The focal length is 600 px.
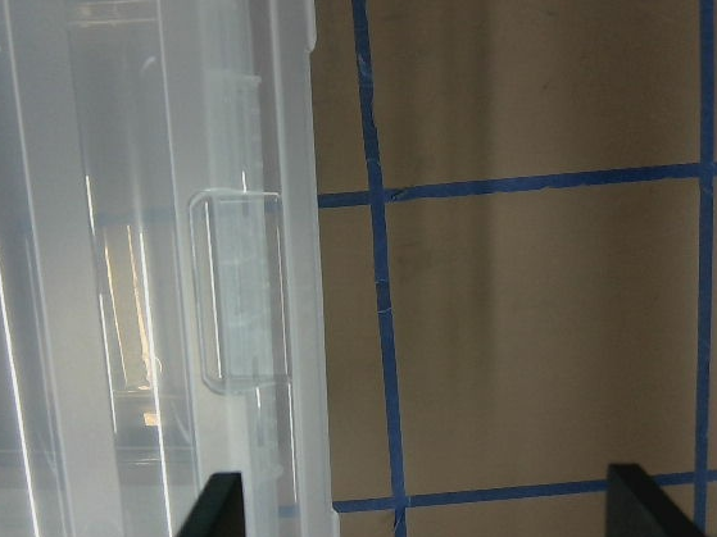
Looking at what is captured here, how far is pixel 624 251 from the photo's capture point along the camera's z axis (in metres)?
0.431

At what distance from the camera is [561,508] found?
1.531 feet

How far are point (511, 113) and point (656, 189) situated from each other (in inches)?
4.70

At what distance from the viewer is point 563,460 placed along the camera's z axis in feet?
1.508

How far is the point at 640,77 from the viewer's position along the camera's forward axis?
410 millimetres

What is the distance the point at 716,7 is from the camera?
401mm

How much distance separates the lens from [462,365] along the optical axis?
447mm

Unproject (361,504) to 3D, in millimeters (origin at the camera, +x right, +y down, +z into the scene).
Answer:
(2, 184, 466)

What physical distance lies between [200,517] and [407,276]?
0.322 metres

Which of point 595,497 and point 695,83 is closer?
point 695,83

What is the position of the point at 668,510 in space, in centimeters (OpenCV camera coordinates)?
(6.3, 4.9, 11.9)

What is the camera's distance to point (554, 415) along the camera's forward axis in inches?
17.85

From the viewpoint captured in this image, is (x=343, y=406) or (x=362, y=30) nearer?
(x=362, y=30)

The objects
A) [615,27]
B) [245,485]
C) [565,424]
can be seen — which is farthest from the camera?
[565,424]

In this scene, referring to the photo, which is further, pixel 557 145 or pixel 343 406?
pixel 343 406

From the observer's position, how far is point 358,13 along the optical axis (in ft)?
1.328

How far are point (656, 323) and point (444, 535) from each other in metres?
0.232

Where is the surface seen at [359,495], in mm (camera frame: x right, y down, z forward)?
(1, 177, 465)

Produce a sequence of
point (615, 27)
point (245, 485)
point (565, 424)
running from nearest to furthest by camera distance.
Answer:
1. point (245, 485)
2. point (615, 27)
3. point (565, 424)

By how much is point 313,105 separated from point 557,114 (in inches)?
6.73

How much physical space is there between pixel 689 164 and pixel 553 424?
8.52 inches

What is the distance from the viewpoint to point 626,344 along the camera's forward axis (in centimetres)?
44.3

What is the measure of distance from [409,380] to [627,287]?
176 mm
